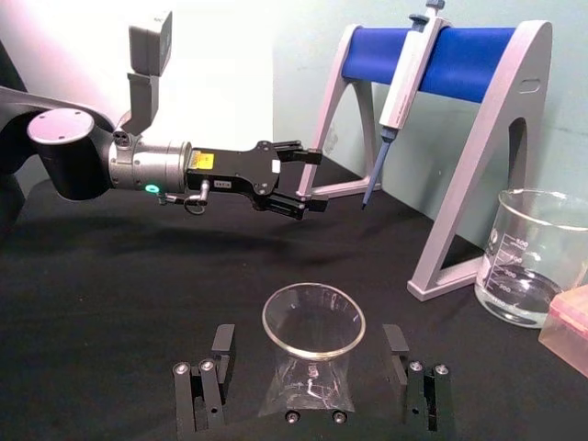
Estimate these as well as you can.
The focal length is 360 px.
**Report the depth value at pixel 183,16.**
About 92.2 cm

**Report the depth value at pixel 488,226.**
About 48.4 cm

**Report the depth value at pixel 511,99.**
About 31.9 cm

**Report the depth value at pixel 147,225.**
About 53.3 cm

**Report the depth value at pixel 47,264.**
About 43.9 cm

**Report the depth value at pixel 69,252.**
About 46.5 cm

